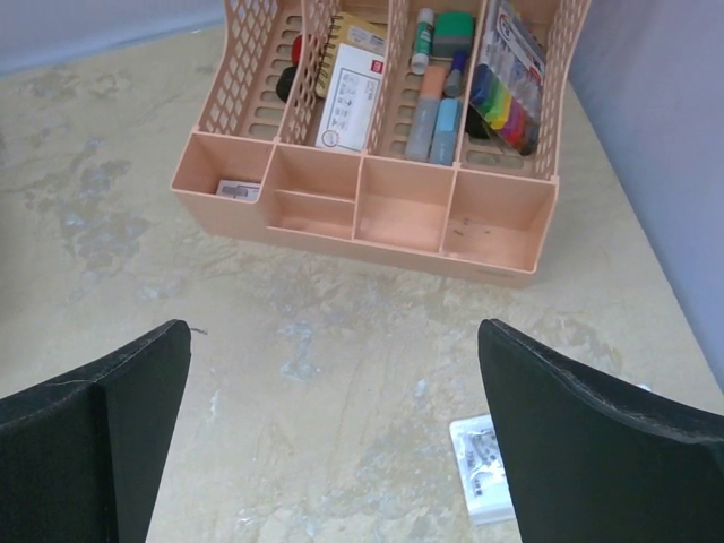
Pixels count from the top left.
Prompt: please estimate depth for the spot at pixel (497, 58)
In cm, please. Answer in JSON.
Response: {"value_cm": 47.5}

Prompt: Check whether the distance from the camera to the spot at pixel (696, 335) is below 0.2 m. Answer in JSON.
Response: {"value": false}

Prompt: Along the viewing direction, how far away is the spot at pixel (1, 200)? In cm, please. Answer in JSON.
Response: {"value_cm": 53.5}

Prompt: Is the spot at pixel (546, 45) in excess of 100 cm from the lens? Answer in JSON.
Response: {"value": false}

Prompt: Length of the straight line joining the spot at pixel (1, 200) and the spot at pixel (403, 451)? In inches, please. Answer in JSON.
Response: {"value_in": 20.3}

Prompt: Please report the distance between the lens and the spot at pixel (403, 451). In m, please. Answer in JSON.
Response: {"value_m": 0.419}

